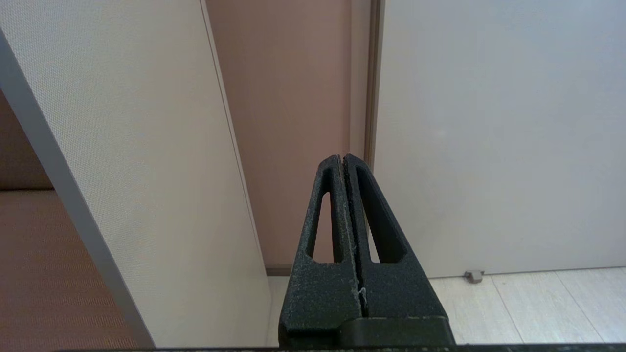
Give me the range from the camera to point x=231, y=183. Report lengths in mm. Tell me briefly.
From the viewpoint of this photo, point x=231, y=183 is 649 mm away.
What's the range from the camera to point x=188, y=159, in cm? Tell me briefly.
The estimated depth of point x=188, y=159 from the camera is 46.6 cm.
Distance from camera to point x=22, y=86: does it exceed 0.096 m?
yes
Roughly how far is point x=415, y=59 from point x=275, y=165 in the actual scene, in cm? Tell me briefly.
The estimated distance from point x=275, y=165 to point x=415, y=59 is 41.0 cm.
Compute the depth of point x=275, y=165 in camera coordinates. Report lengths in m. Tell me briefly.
The z-distance from the camera to point x=275, y=165 is 0.820 m.
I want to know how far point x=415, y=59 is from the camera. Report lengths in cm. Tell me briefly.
Looking through the camera, point x=415, y=59 is about 67.1 cm away.
